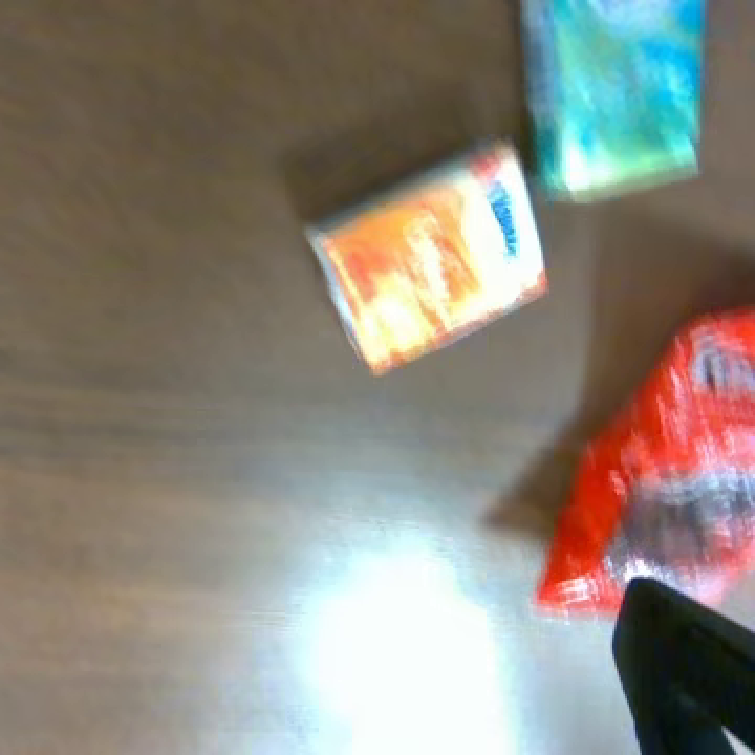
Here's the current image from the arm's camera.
Suppose a robot must pull the teal tissue pack, not push it, so it ends up further off-centre in the image. Which side of the teal tissue pack should the gripper hold, right or left? right
Which half of the photo, right or left, would you crop off to keep the teal tissue pack? left
